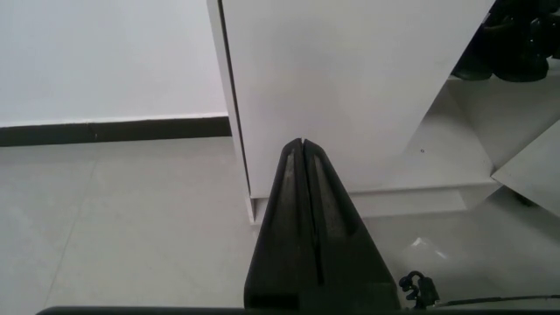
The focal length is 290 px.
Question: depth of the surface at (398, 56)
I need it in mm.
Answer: About 261mm.

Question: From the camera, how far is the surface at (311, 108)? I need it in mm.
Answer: About 304mm from the camera.

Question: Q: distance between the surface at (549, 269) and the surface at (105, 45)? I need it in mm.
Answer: It comes to 878mm.

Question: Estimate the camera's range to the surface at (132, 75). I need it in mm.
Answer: That's 526mm.

